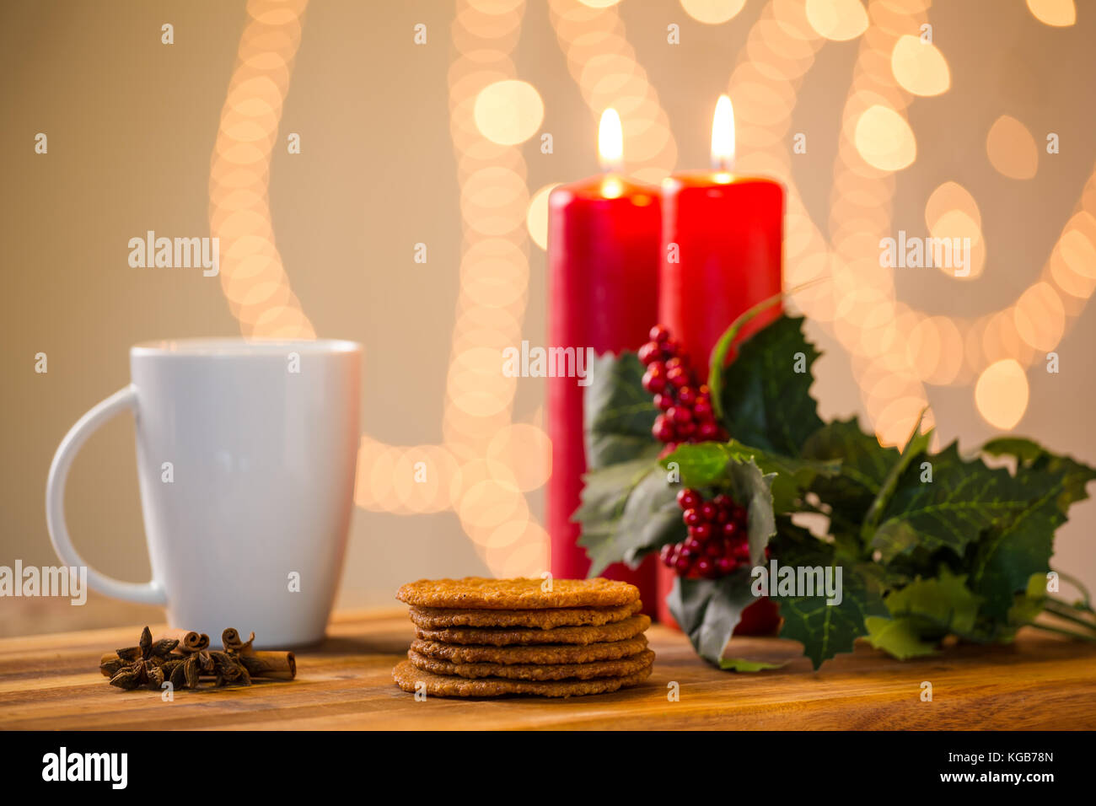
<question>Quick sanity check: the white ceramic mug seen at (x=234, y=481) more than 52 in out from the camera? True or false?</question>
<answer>false</answer>
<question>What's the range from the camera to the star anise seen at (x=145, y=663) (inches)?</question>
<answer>22.9</answer>
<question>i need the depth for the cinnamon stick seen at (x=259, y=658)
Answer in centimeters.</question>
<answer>59.6</answer>
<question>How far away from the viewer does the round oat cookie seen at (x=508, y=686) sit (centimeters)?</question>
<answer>55.8</answer>
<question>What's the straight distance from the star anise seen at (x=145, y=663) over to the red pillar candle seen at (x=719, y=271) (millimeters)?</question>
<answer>260</answer>
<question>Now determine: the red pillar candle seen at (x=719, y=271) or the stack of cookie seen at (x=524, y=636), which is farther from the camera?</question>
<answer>red pillar candle</answer>
